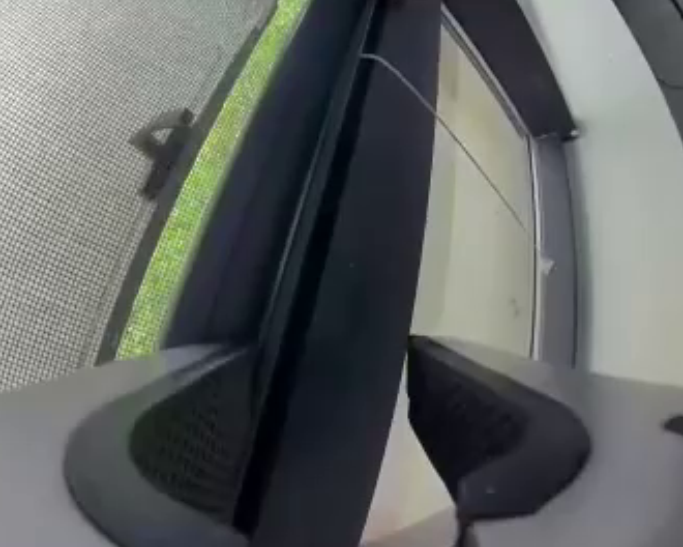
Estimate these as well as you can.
Q1. camera to the surface at [121, 13] distance pls
A1. about 258 mm

Q2. Could you estimate how much farther the surface at [574, 357] is from the camera than the surface at [104, 245]?
A2. about 267 mm

Q3. The surface at [297, 222] closer than the surface at [576, 309]? (yes/no)
A3. yes

Q4. How far back from the lens is the surface at [317, 392]?
A4. about 118 mm

Q5. Range to the surface at [510, 326]?
A5. about 696 mm

Q6. Distance from the surface at [574, 357] to the surface at [297, 222]?
A6. about 722 mm

